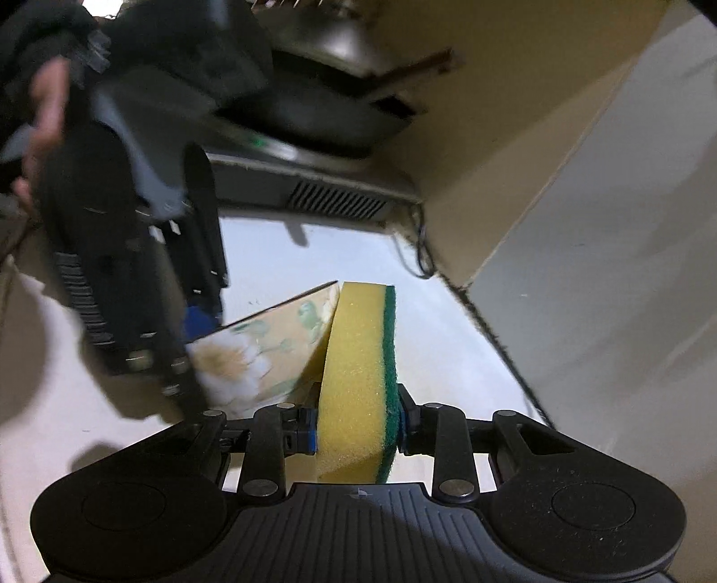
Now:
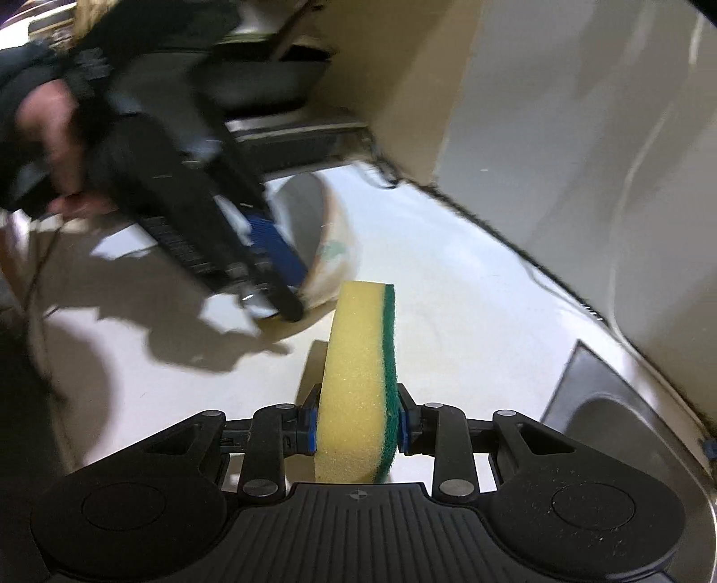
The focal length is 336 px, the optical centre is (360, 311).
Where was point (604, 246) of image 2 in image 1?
[611, 411]
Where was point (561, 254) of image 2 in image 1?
[566, 405]
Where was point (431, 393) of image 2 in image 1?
hidden
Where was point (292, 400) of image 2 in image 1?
hidden
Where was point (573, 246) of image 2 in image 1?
[581, 401]
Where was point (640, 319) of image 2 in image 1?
hidden
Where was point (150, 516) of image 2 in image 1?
on the gripper
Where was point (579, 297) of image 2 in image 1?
hidden
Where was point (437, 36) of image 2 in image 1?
[529, 139]
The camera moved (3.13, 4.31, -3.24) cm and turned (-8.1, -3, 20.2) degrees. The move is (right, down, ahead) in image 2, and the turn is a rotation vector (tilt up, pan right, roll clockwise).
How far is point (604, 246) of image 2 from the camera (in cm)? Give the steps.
Same point in image 1: (611, 411)
Lens distortion: too large to triangulate
Depth by eye ~ 32.5 cm
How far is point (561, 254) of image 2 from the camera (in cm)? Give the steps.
Same point in image 1: (566, 405)
Lens distortion: too large to triangulate
Depth by eye ~ 37.6 cm
